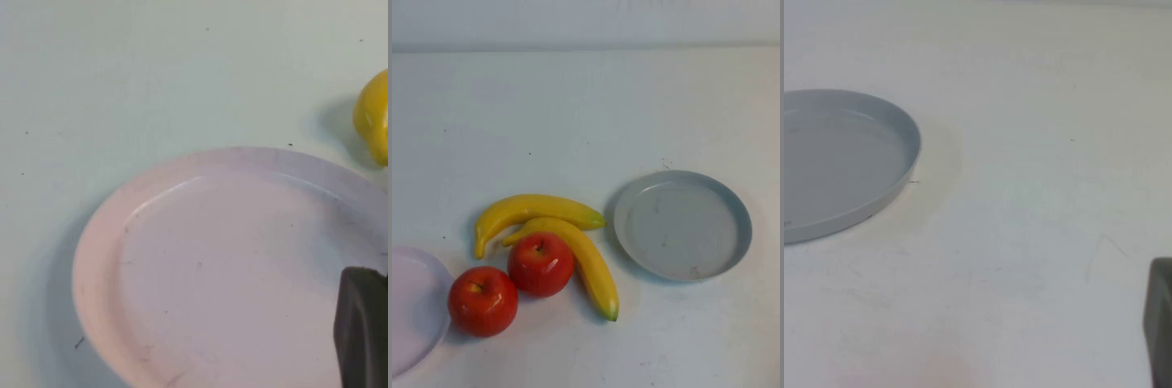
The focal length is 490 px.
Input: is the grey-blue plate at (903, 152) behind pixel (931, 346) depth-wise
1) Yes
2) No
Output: 1
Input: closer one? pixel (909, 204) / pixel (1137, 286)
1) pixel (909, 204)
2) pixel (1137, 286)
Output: 2
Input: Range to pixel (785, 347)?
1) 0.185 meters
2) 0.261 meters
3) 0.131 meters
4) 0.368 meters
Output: 2
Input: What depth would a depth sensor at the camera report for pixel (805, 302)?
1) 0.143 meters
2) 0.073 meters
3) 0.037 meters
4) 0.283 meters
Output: 4
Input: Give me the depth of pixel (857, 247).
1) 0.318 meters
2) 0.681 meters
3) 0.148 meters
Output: 1
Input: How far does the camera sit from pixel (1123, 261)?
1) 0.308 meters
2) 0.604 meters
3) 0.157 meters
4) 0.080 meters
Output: 1
